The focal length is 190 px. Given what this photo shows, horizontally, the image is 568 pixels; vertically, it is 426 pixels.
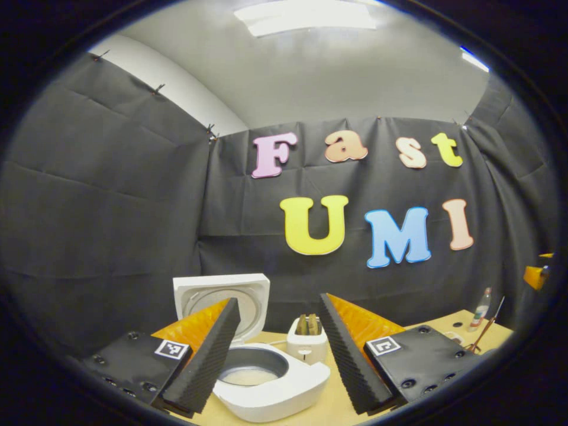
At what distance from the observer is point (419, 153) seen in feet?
2.89

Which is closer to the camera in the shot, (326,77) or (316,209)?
(316,209)

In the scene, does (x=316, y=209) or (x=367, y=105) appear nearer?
(x=316, y=209)

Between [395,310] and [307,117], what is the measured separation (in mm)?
3459

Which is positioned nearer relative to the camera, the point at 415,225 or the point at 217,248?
the point at 415,225

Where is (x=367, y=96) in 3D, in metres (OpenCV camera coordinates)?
(1.286, -1.986, 2.132)

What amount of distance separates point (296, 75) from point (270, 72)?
39.8cm

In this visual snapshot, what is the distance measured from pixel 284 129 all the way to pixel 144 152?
91.5cm

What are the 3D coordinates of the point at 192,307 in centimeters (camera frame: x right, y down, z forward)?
(-21.6, 25.9, 36.1)

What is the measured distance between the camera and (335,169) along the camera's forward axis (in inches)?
39.21

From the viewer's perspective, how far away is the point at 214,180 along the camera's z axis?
1.22 meters

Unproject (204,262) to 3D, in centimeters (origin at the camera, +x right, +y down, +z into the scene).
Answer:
(-47.6, 34.1, 102.6)

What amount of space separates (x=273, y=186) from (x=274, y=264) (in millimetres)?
491

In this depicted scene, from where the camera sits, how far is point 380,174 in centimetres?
91.9

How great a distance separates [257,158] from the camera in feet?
3.85

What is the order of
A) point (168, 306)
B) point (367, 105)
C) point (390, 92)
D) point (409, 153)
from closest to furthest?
point (168, 306), point (409, 153), point (390, 92), point (367, 105)

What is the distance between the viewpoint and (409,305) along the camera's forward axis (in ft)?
2.24

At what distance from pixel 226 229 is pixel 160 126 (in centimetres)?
83.4

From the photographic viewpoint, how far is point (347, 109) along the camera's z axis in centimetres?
256.1

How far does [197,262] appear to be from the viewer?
3.411ft

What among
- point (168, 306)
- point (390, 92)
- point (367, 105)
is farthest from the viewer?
point (367, 105)

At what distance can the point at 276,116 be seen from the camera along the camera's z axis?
3.20 m

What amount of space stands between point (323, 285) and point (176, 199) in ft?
3.14
